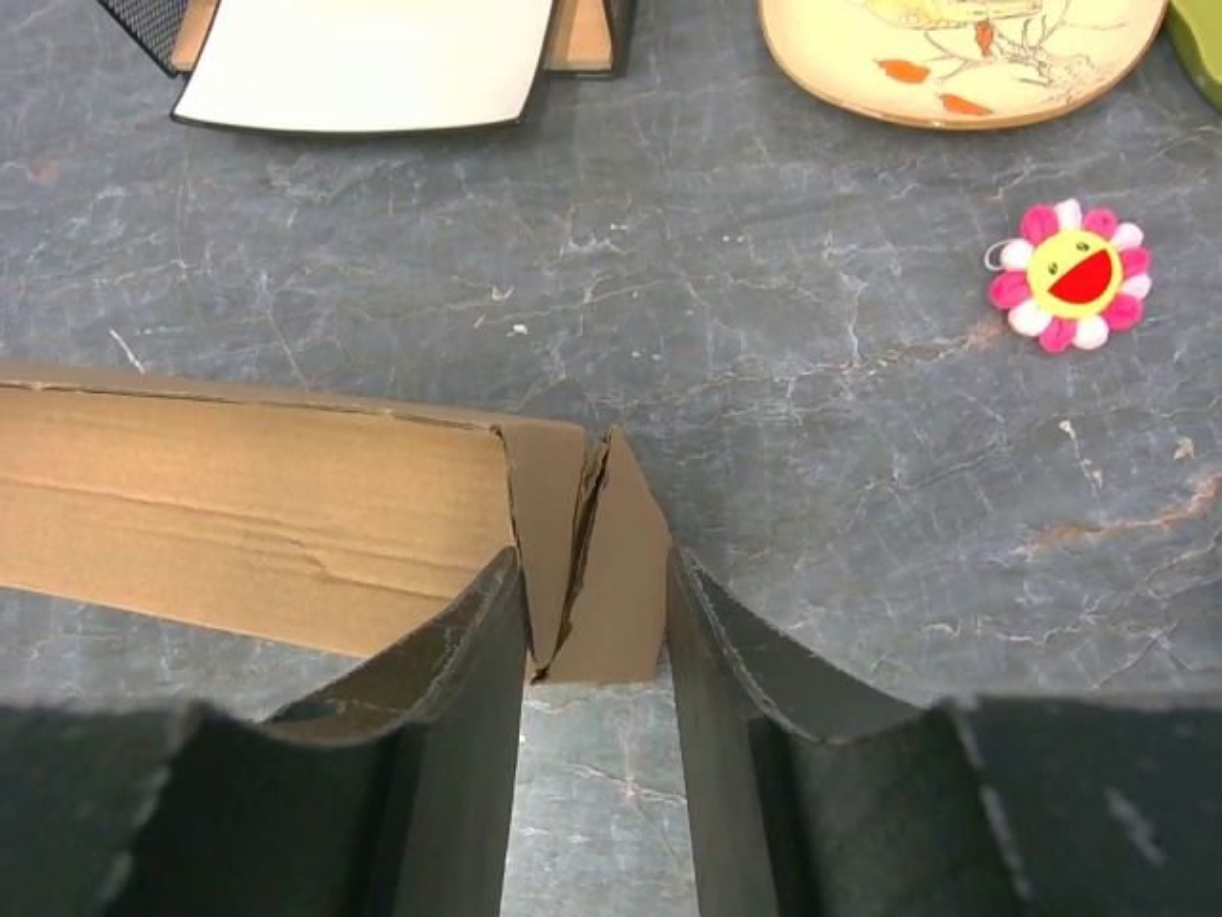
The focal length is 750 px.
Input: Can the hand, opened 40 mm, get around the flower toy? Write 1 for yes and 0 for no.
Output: 0
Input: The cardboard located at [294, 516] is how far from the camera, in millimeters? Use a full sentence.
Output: The cardboard located at [294, 516] lies at roughly 187 mm from the camera.
